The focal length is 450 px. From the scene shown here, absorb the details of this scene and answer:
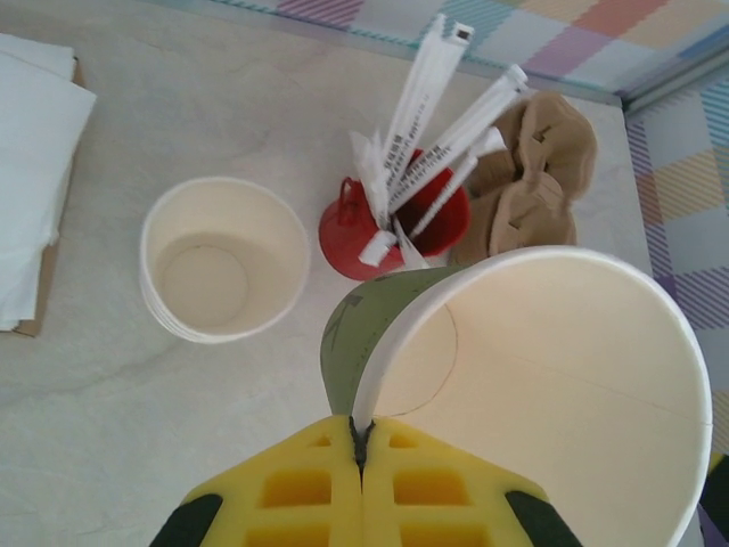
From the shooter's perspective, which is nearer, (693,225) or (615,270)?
(615,270)

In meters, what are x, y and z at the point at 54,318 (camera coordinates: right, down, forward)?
(-0.236, 0.034, 0.343)

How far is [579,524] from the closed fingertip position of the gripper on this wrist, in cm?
7.6

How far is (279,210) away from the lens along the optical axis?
258 millimetres

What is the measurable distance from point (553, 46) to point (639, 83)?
0.222 m

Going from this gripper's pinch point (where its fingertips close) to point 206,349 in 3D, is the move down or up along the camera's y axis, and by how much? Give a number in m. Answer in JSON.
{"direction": "down", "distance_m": 0.029}

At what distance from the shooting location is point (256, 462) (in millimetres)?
71

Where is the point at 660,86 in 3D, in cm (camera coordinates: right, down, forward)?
(46.9, -29.3, 68.8)

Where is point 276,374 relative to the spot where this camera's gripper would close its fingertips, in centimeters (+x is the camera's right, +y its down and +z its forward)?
(-7.5, 5.5, 31.3)

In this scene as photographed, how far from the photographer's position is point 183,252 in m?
0.322

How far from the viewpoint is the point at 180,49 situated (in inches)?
16.69

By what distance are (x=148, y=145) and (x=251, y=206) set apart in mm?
196

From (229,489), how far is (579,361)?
112 millimetres

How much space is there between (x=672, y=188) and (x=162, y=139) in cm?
74.3

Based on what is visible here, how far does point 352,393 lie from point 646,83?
0.834 meters

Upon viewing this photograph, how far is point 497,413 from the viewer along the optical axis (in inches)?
6.24

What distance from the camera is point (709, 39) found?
617 mm

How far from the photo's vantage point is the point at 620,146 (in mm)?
682

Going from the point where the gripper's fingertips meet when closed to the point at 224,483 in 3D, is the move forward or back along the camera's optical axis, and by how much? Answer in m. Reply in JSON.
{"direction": "back", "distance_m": 0.028}

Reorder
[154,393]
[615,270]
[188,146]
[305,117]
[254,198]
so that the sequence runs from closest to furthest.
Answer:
[615,270]
[254,198]
[154,393]
[188,146]
[305,117]

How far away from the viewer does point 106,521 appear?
33.4 cm

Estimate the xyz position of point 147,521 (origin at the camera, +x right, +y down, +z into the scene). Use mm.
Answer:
(-164, 192, 345)

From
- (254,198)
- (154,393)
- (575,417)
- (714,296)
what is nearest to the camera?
(575,417)

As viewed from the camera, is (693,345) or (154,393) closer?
(693,345)

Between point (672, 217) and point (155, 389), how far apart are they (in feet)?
2.533

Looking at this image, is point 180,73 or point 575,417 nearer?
point 575,417

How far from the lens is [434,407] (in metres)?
0.178
